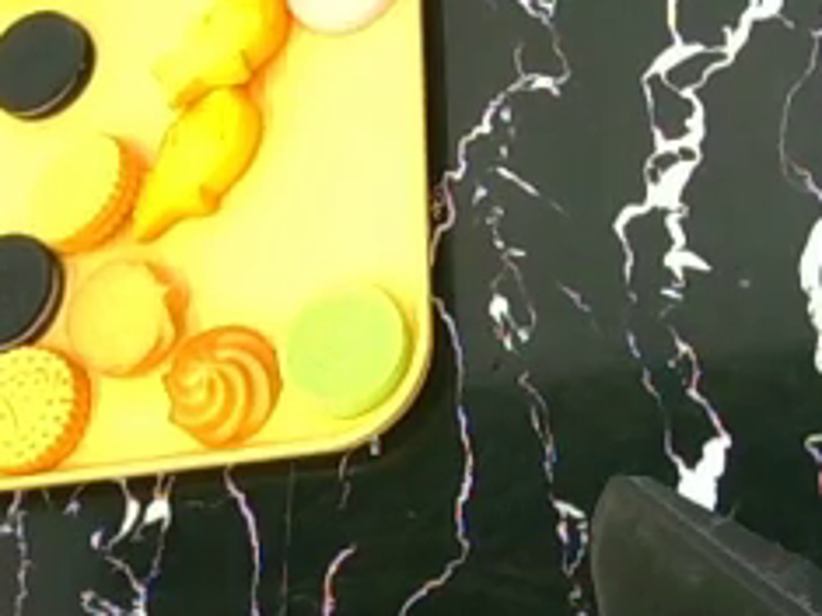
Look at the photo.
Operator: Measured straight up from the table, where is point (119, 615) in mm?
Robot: ~0 millimeters
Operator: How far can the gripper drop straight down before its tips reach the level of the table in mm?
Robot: ~262 millimeters
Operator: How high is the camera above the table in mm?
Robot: ~390 millimeters
